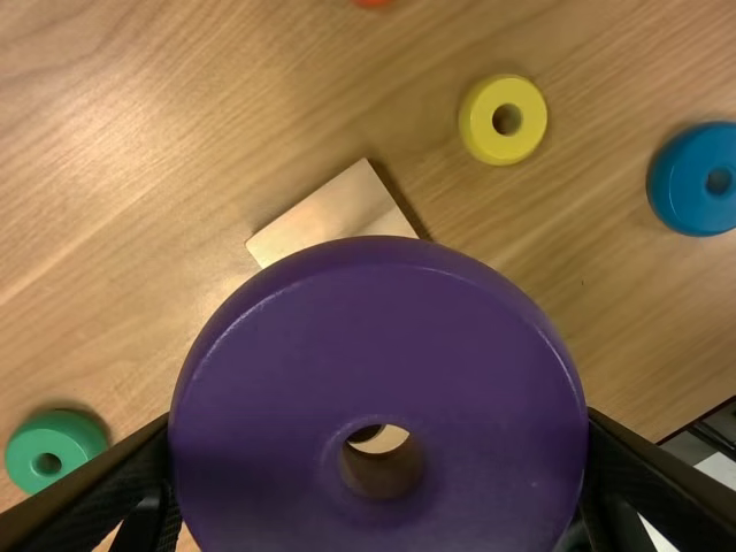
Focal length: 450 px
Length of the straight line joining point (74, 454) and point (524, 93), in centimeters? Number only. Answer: 34.3
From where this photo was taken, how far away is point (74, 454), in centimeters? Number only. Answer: 27.7
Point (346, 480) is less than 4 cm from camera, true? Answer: no
